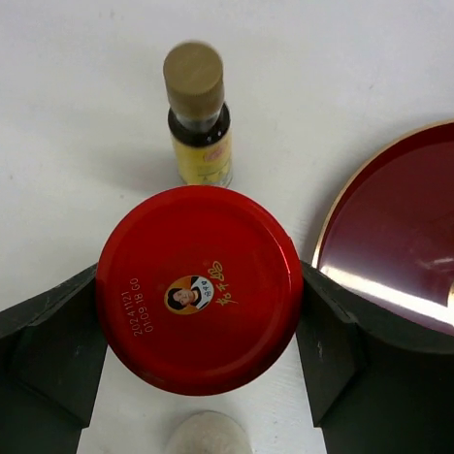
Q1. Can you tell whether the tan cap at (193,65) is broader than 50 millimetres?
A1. no

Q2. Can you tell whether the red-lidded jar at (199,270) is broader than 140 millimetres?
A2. no

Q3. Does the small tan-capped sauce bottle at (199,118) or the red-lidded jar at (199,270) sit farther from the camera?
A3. the small tan-capped sauce bottle

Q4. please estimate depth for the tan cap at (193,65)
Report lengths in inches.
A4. 6.9 inches

